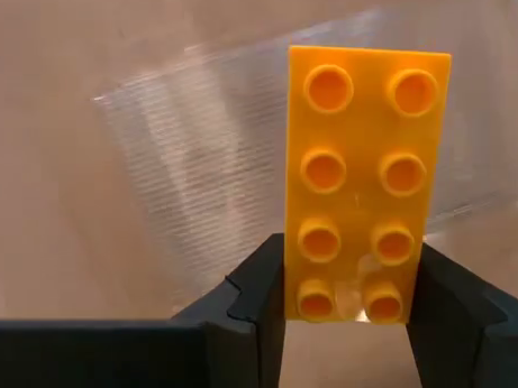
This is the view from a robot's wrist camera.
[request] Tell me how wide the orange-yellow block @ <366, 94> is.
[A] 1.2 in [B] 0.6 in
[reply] [A]
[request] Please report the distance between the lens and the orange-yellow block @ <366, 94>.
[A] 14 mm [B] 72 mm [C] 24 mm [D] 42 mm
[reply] [B]
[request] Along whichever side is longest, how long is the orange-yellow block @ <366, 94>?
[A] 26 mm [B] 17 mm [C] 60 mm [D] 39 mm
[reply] [C]
